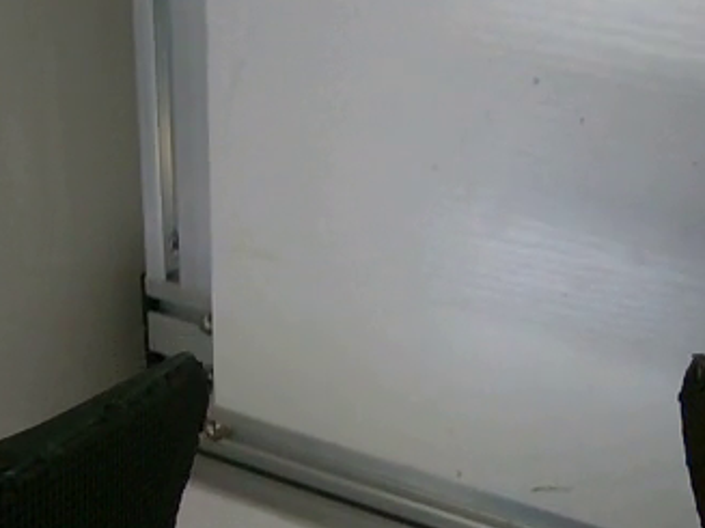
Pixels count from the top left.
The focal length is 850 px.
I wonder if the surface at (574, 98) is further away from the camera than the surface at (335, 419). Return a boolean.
false
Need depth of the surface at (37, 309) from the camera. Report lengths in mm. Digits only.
386
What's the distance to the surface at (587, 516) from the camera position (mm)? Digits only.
324
